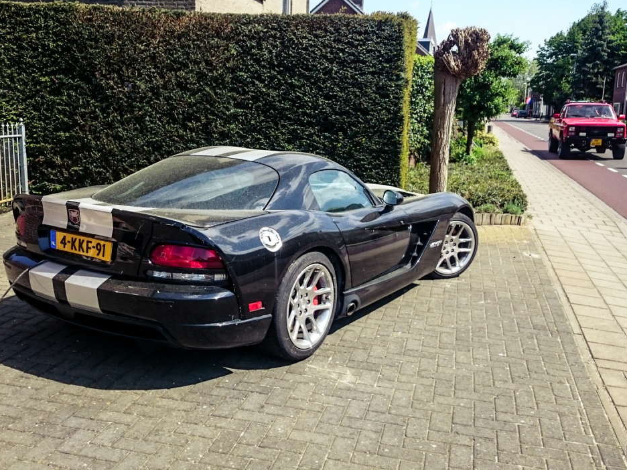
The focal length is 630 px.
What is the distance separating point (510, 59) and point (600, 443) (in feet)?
48.3

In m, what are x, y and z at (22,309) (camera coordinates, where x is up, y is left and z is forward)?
(-0.60, 2.32, 4.95)

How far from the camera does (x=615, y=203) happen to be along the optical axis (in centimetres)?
1254

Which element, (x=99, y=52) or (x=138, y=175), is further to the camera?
(x=99, y=52)

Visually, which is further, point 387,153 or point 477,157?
point 477,157

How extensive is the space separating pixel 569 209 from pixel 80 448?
10.2 metres

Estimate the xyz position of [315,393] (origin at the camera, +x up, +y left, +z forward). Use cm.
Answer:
(-94, -1, 372)

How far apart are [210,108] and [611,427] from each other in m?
8.13

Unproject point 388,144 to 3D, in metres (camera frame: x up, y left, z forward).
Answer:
(1.47, -1.22, 10.26)

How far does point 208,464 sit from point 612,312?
13.7 feet

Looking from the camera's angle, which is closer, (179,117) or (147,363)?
(147,363)

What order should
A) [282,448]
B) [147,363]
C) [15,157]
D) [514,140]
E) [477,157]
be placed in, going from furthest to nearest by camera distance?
1. [514,140]
2. [477,157]
3. [15,157]
4. [147,363]
5. [282,448]

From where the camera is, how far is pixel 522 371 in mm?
4183

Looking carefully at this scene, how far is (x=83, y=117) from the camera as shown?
10.1 m

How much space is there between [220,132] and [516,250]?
5.10 m

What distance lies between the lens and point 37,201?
414cm

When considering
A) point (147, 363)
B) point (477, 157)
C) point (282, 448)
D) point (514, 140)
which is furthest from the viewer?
point (514, 140)

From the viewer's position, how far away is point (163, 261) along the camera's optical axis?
358cm

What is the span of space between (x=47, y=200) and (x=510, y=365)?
128 inches

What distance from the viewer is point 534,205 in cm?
1165

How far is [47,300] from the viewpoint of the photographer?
13.0ft

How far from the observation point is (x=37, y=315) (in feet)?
15.8

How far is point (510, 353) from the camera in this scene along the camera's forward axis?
4.48 metres
